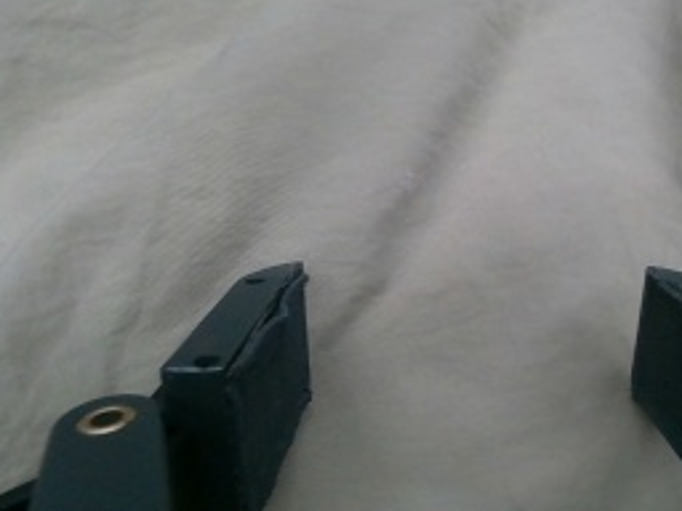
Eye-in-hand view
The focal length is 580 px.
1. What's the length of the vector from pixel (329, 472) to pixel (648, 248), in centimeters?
9.6 cm
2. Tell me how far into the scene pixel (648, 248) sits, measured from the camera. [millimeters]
140 mm
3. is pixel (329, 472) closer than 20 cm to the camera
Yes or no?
yes
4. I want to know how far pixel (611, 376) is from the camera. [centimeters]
12.0 cm
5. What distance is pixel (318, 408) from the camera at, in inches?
4.7 in
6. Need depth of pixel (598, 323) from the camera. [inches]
5.1 in
